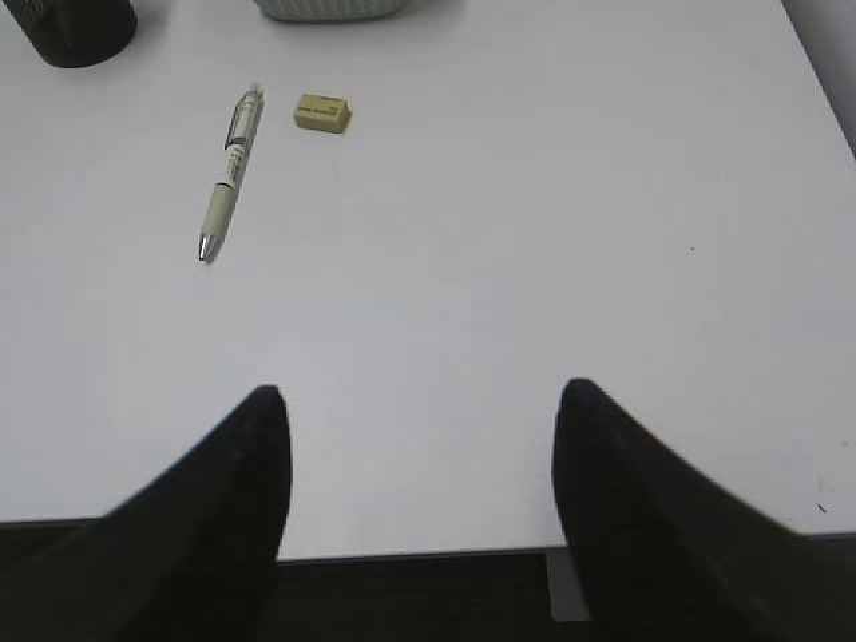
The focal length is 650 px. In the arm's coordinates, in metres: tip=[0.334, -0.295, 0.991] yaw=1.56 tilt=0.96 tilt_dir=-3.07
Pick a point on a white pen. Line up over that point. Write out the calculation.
White pen: at (248, 110)
Where the gripper would land: (466, 578)
Gap right in the image: about -0.134 m
Gap up in the image: about 0.294 m
Image right, in the arm's axes = (cos(yaw), sin(yaw)) = (cos(1.56), sin(1.56)) = (0.011, 1.000)
Image up, in the arm's axes = (-sin(yaw), cos(yaw)) = (-1.000, 0.011)
Move = gap right * image right + gap up * image up = -0.134 * (0.011, 1.000) + 0.294 * (-1.000, 0.011) = (-0.295, -0.131) m
Goal = tip + move = (0.334, -0.295) + (-0.295, -0.131) = (0.039, -0.426) m
Distance to move = sqrt((-0.295)^2 + (-0.131)^2) = 0.323 m
Lined up to begin with (within 0.02 m)? 0.323 >= 0.02, so no
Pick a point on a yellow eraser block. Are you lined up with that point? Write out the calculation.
Yellow eraser block: at (318, 113)
Where the gripper would land: (466, 578)
Gap right in the image: about -0.084 m
Gap up in the image: about 0.283 m
Image right, in the arm's axes = (cos(yaw), sin(yaw)) = (cos(1.56), sin(1.56)) = (0.011, 1.000)
Image up, in the arm's axes = (-sin(yaw), cos(yaw)) = (-1.000, 0.011)
Move = gap right * image right + gap up * image up = -0.084 * (0.011, 1.000) + 0.283 * (-1.000, 0.011) = (-0.284, -0.081) m
Goal = tip + move = (0.334, -0.295) + (-0.284, -0.081) = (0.050, -0.376) m
Distance to move = sqrt((-0.284)^2 + (-0.081)^2) = 0.295 m
Lined up (within 0.02 m)? 0.295 >= 0.02, so no
